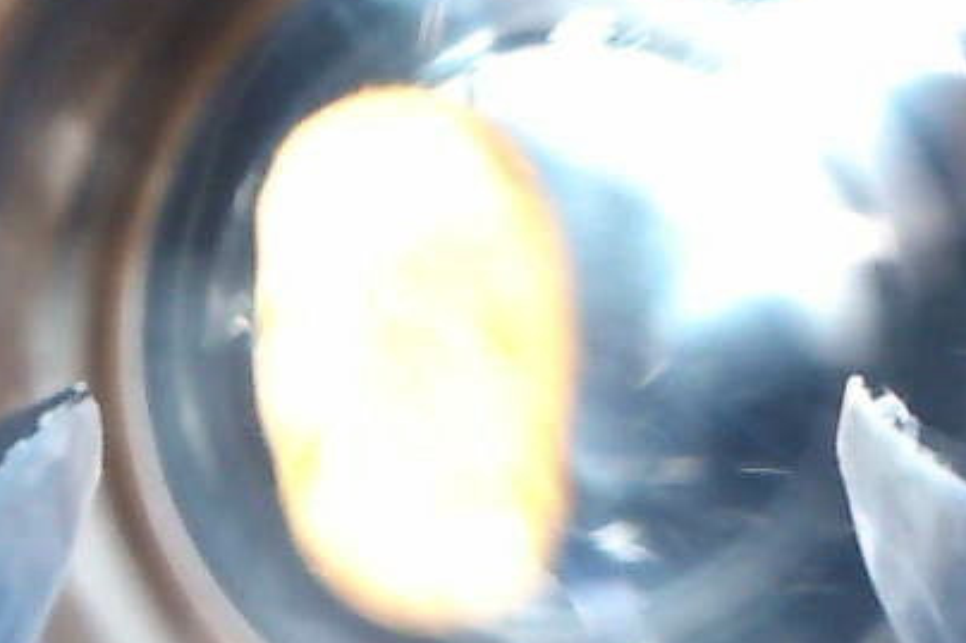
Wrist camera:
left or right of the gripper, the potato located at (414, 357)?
I'd say left.
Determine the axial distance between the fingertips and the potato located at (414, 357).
Still 4.6 centimetres.
